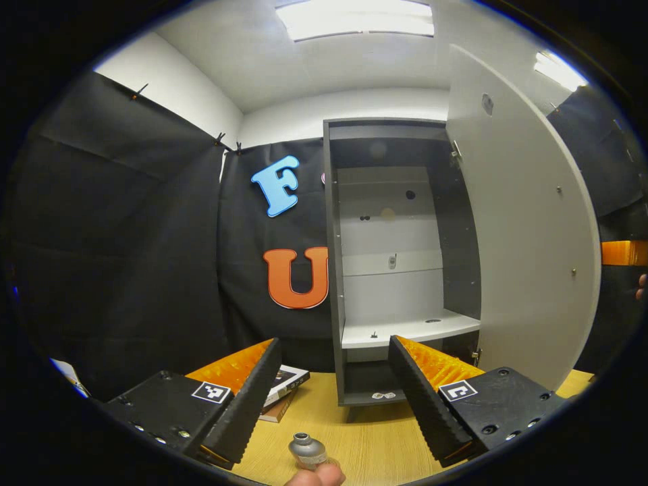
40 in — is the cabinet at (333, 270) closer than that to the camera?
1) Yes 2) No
1) Yes
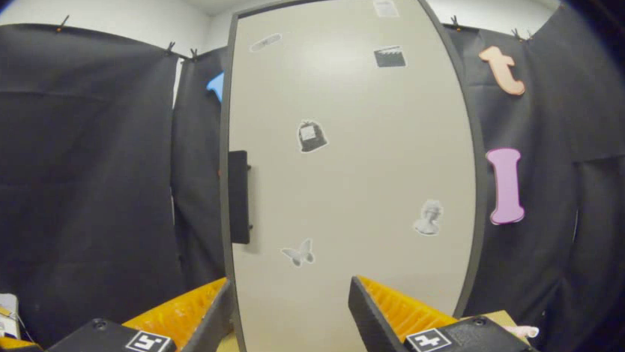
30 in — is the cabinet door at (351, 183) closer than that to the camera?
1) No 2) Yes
2) Yes
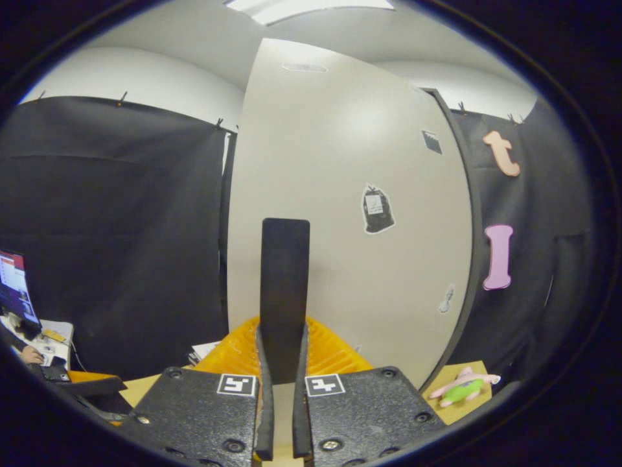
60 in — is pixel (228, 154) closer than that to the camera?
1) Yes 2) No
1) Yes
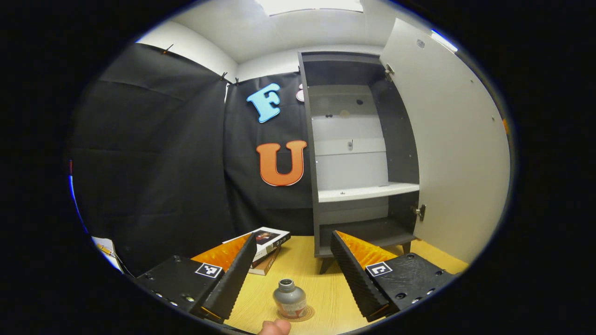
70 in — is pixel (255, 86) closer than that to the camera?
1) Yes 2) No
1) Yes
